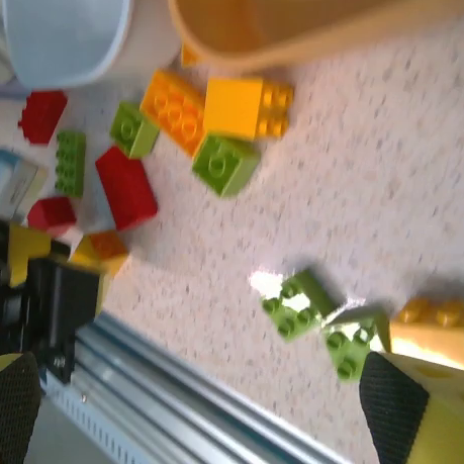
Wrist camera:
### Which direction should the yellow brick located at (247, 109) be nudged, right or left, to bring it sideways toward the green brick located at (72, 143) in the picture?
left

### Sweeping a sheet leftward across the whole view, which ends up covered last: the yellow brick located at (247, 109) or the small lime-green studded plastic brick located at (134, 134)?
the small lime-green studded plastic brick

### If both were the same real size, which would look smaller in the photo: the yellow brick located at (247, 109) or the green brick located at (72, 143)?
the green brick

### If a wipe transition reveals the image starting from the left edge, is the gripper revealed before or after the small lime-green studded plastic brick located at (134, 134)?
after

